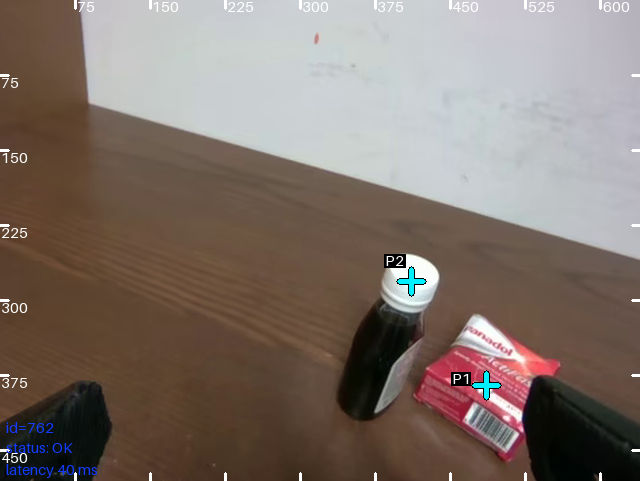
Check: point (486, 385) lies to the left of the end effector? No.
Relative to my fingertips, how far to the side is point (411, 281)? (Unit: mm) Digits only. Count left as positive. -59
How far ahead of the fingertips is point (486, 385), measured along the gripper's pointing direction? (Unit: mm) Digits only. 147
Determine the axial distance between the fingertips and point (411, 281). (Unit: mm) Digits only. 136
